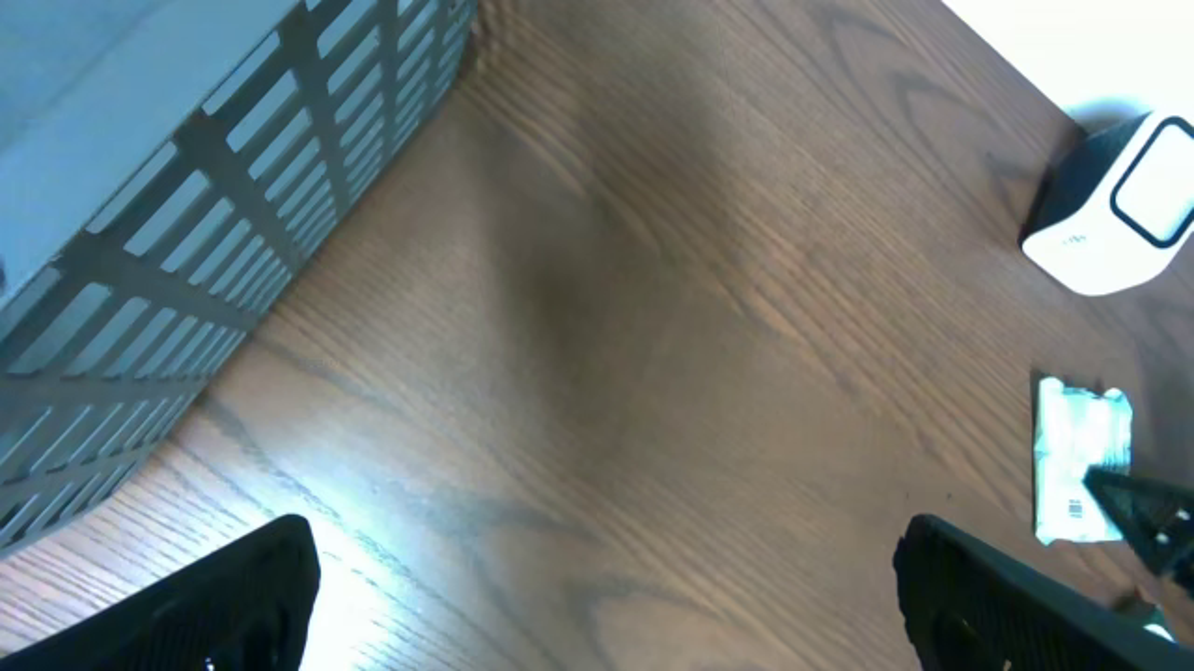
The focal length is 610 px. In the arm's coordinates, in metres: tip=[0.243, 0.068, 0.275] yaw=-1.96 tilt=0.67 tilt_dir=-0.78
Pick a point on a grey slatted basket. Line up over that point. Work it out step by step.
Grey slatted basket: at (125, 323)
Where the gripper would land: (461, 460)
Offset right in the image ≈ -0.114 m
Offset up in the image ≈ 0.049 m
Image right, in the arm's axes = (cos(yaw), sin(yaw)) = (cos(-1.96), sin(-1.96)) = (-0.379, -0.925)
Image up, in the arm's axes = (-sin(yaw), cos(yaw)) = (0.925, -0.379)
Move = offset right × image right + offset up × image up = -0.114 × (-0.379, -0.925) + 0.049 × (0.925, -0.379) = (0.089, 0.087) m
Goal = tip + move = (0.243, 0.068) + (0.089, 0.087) = (0.332, 0.155) m
Distance to move = √(0.089² + 0.087²) = 0.124 m
Lined up before the move (within 0.02 m)? 0.124 ≥ 0.02, so no
